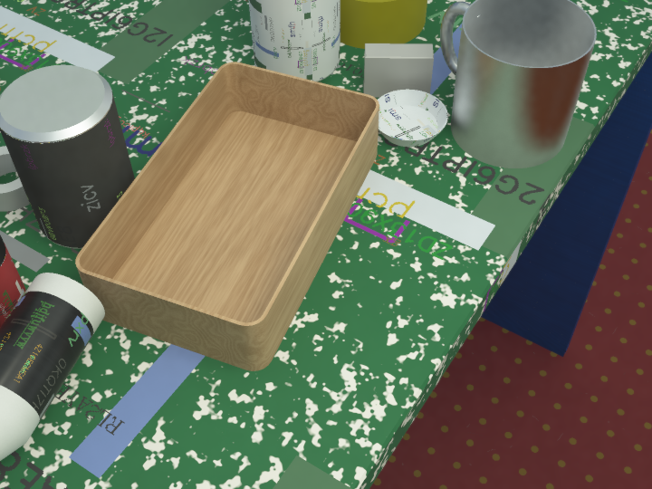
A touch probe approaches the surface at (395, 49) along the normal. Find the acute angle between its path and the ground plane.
90 deg.
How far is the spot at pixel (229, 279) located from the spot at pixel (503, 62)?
23.9 centimetres.
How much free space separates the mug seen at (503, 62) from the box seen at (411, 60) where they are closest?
0.7 centimetres.
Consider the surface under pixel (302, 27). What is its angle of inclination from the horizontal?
90 deg.
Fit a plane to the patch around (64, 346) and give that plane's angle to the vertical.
26 deg.
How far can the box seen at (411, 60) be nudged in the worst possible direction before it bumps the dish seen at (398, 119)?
0.6 centimetres.
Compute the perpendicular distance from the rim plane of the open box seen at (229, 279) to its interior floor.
4.8 centimetres.
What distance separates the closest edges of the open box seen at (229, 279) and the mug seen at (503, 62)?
6.3 centimetres.
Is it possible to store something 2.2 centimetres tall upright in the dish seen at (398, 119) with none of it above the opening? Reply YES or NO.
NO.
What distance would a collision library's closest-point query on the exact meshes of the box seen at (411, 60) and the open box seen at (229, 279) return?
5.2 centimetres.
